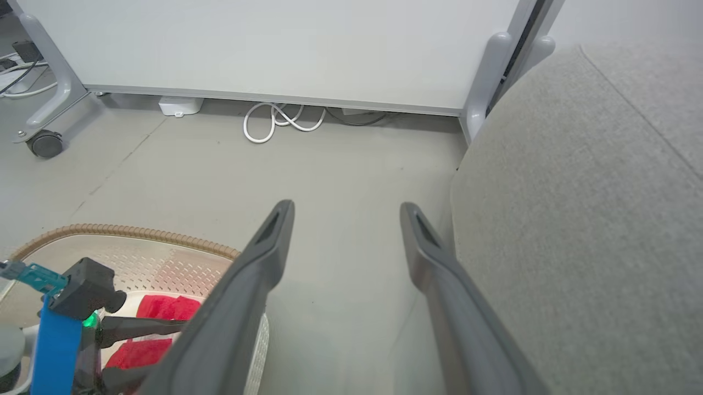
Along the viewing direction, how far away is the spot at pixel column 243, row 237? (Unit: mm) The distance from the camera to the spot at pixel column 243, row 237 is 476 millimeters.
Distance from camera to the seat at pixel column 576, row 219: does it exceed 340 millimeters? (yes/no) No.
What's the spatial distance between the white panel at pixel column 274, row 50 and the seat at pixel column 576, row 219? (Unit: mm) The white panel at pixel column 274, row 50 and the seat at pixel column 576, row 219 sit about 567 millimeters from each other.
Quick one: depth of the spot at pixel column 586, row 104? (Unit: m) Along the camera's viewing axis, the spot at pixel column 586, row 104 is 0.182 meters out.
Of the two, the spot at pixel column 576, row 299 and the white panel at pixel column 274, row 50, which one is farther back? Of the spot at pixel column 576, row 299 and the white panel at pixel column 274, row 50, the one with the larger depth is the white panel at pixel column 274, row 50.
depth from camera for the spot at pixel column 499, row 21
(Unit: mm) The spot at pixel column 499, row 21 is at a depth of 462 millimeters.
